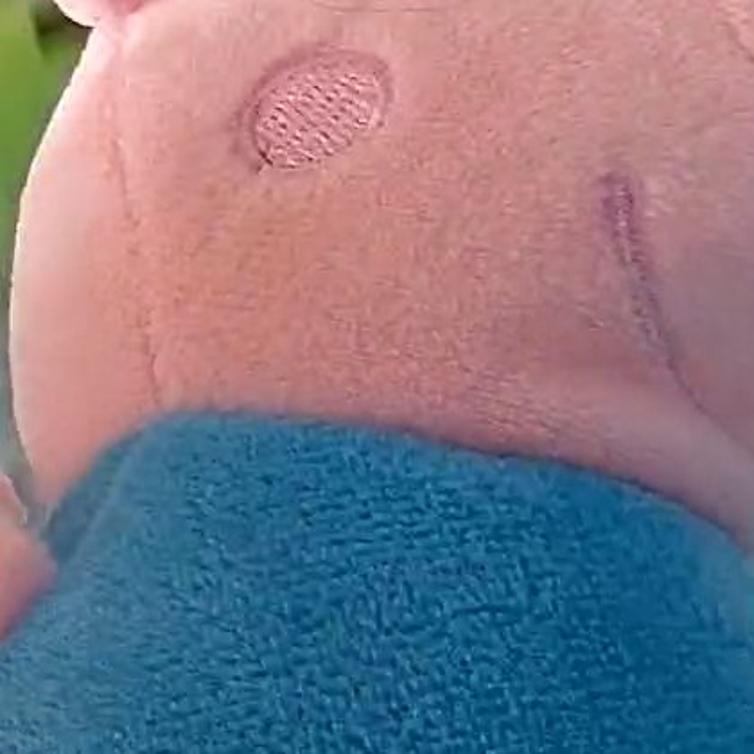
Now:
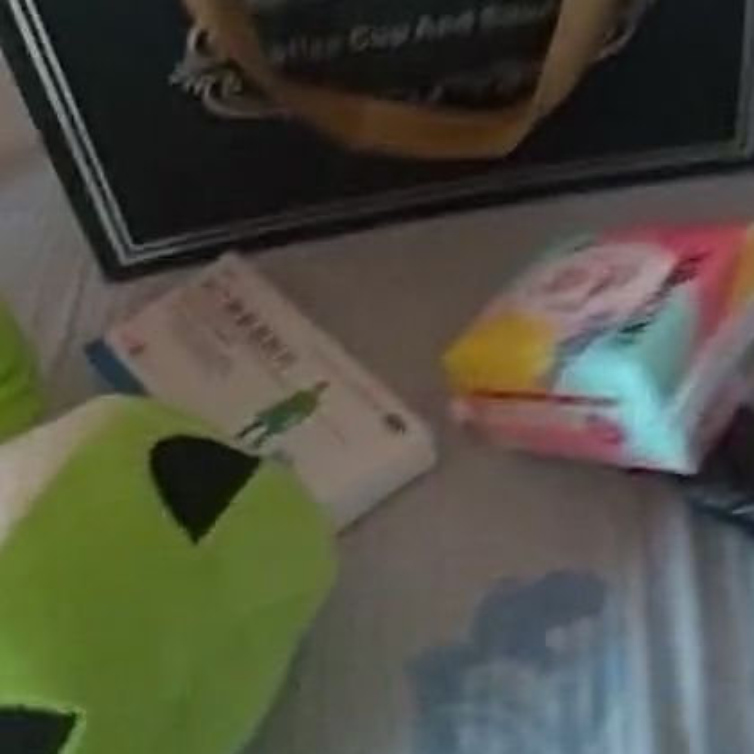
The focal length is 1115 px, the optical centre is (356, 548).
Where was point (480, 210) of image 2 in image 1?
out of view
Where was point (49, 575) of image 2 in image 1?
out of view
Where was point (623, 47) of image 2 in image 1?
out of view
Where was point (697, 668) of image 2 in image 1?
hidden
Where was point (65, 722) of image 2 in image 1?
out of view
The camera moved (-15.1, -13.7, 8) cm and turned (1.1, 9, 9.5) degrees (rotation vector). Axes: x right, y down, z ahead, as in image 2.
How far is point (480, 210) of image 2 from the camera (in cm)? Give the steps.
Same point in image 1: out of view, so can't triangulate
Estimated depth ≈ 40.7 cm
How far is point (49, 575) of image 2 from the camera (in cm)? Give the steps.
Same point in image 1: out of view, so can't triangulate
Estimated depth ≈ 23.3 cm
